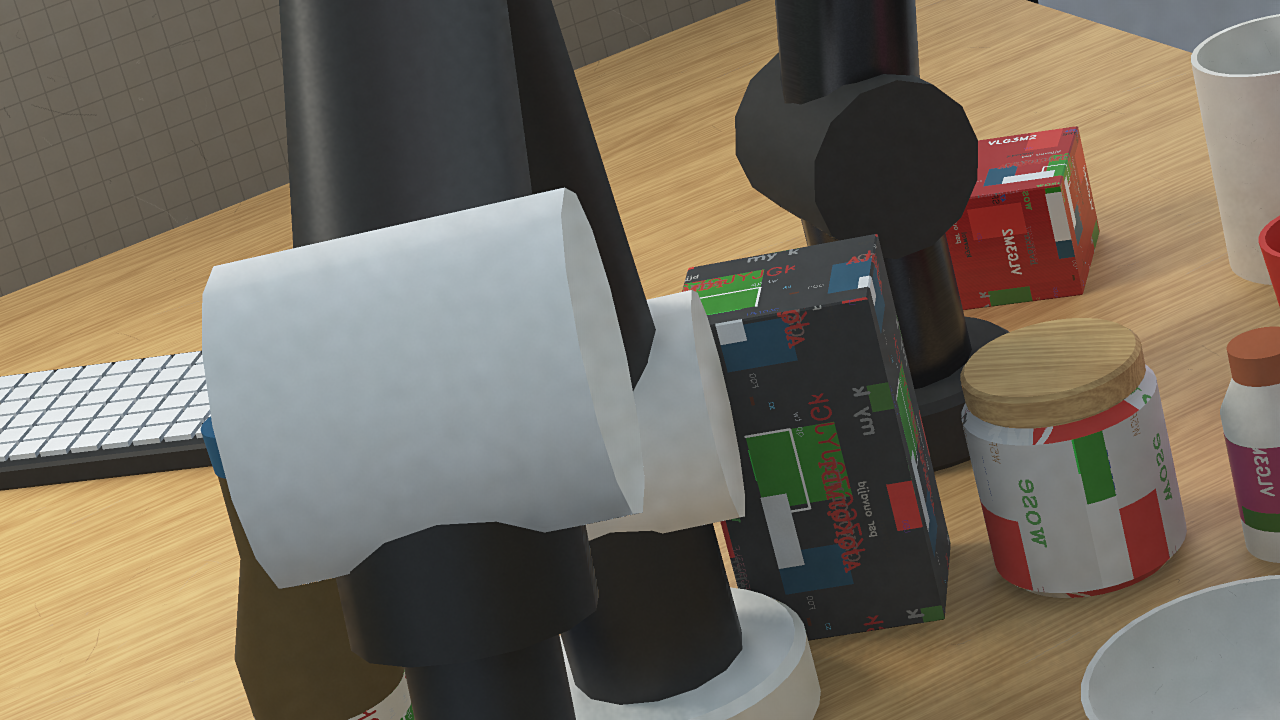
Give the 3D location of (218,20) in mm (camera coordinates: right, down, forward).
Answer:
(-270, -217, 2129)

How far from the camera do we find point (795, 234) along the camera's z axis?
1879 mm

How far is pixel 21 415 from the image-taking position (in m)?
1.872

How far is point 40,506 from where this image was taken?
5.875 feet

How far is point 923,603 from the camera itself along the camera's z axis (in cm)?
143.0

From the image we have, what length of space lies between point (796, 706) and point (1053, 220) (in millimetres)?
417

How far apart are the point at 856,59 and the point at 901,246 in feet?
0.292

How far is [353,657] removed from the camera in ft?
4.036

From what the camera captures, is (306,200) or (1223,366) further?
(1223,366)

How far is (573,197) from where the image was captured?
0.944 m

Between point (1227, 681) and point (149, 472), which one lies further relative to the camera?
point (149, 472)

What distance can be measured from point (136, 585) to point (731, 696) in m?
0.435

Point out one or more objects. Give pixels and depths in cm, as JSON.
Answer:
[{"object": "jar", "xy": [1071, 458], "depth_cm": 138.7}]

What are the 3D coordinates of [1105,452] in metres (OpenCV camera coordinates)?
(0.194, 0.039, 1.388)

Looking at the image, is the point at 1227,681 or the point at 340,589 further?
the point at 1227,681

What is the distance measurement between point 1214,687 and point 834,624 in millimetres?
192

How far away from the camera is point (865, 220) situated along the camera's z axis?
1.515 metres

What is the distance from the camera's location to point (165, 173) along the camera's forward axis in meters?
2.141
